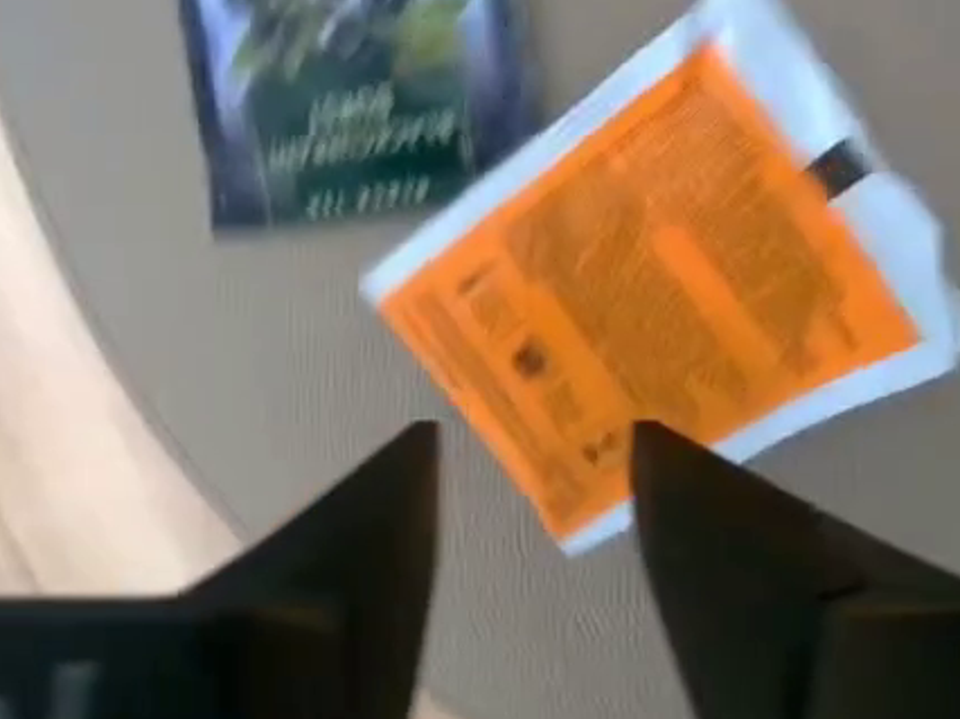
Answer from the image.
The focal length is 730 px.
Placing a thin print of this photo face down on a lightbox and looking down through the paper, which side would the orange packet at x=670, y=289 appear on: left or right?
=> left
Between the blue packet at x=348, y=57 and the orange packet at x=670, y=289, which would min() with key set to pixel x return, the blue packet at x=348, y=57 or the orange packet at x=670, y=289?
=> the blue packet
